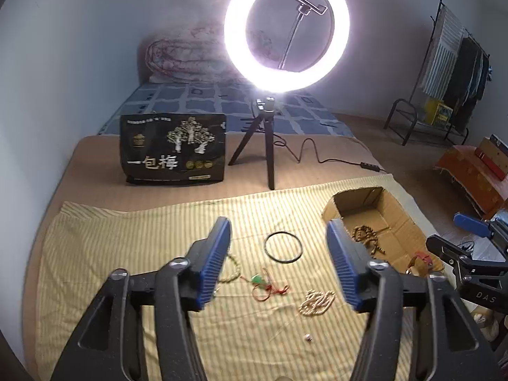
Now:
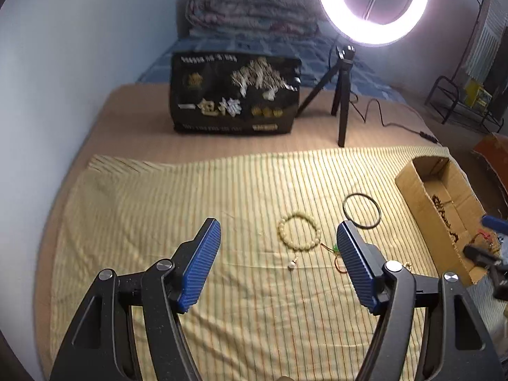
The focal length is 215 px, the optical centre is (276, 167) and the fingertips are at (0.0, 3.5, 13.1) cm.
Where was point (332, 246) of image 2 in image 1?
[251, 278]
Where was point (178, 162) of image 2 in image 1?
[129, 209]
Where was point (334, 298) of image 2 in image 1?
[252, 321]
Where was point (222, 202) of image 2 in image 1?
[161, 243]
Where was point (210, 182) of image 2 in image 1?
[153, 227]
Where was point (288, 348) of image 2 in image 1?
[214, 361]
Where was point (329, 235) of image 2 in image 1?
[249, 269]
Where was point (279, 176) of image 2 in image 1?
[209, 220]
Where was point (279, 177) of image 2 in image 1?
[209, 221]
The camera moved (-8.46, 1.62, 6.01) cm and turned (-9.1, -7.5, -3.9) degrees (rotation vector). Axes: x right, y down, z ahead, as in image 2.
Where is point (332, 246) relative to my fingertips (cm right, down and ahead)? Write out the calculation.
Match in image 1: (251, 278)
Lens distortion: too large to triangulate
Depth by eye ≈ 27.4 cm
Right of the camera ≈ 7.8 cm
Down from the camera ≈ 10.8 cm
From the fingertips = (right, down, depth) - fingertips = (7.8, 10.8, 27.4) - (0.0, 3.5, 13.1) = (7.8, 7.3, 14.3) cm
Between the fingers? no
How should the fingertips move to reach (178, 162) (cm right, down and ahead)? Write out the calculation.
Match in image 1: (129, 209)
Lens distortion: too large to triangulate
Depth by eye ≈ 32.8 cm
Right of the camera ≈ -16.1 cm
Down from the camera ≈ -0.9 cm
From the fingertips = (right, down, depth) - fingertips = (-16.1, -0.9, 32.8) - (0.0, 3.5, 13.1) = (-16.1, -4.4, 19.7) cm
Between the fingers? no
